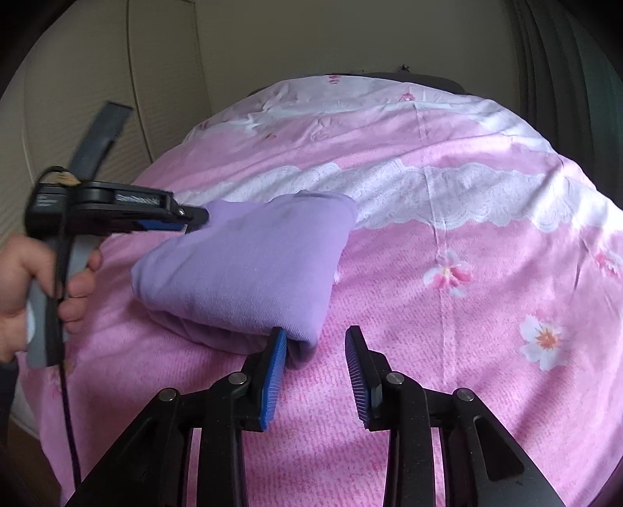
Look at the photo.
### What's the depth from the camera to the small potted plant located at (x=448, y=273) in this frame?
There isn't a small potted plant in this view.

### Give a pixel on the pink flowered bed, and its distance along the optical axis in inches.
(x=447, y=312), 6.6 inches

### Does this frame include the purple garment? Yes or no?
Yes.

